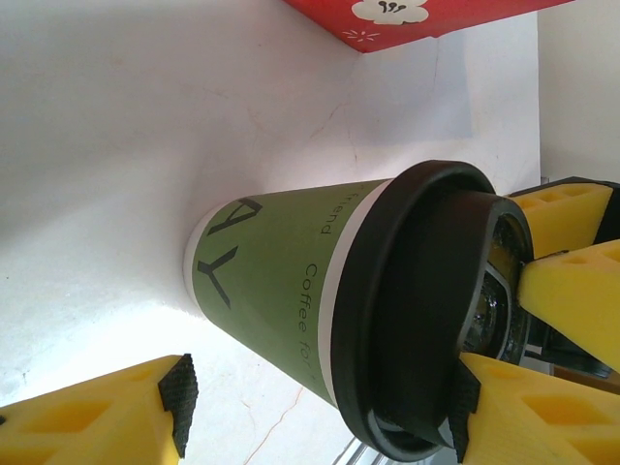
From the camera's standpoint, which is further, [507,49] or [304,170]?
[507,49]

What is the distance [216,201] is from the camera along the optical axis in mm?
180

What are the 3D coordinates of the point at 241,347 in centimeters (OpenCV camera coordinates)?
(-3.6, 6.0, 19.8)

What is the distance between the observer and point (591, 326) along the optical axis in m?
0.111

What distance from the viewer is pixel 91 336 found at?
0.476ft

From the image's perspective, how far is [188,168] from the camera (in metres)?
0.168

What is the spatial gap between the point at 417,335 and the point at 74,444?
0.065 meters

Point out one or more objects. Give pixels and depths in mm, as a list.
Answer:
- black-lidded olive-green coffee cup [282,281]: 107 mm

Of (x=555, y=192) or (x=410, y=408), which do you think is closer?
(x=410, y=408)

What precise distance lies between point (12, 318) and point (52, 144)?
0.060 m

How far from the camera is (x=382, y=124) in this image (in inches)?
10.67

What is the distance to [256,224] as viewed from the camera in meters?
0.130

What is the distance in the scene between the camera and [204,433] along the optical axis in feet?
0.611

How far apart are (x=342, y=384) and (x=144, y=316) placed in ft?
0.350

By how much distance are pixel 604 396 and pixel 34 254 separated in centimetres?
16.2

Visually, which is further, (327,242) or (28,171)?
(28,171)

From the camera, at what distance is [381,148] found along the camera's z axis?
0.273m

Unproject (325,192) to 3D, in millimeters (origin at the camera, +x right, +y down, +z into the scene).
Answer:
(5, -13, 122)
